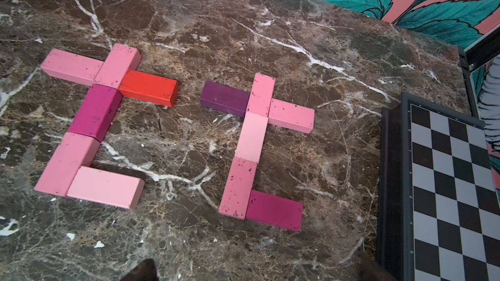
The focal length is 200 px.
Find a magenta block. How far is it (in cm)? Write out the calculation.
Location: (97, 111)
Edges: (85, 135), (107, 87)
Span in pixels = sqrt((107 - 85)**2 + (135 - 87)**2) = 53 px
True span ~ 5.8 cm
Depth = focal length * true span / span in pixels = 200 * 5.8 / 53 = 21.9 cm
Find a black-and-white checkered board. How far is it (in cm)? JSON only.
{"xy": [464, 274], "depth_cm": 20.4}
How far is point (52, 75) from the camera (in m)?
0.239
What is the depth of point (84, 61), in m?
0.241
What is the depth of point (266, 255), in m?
0.215
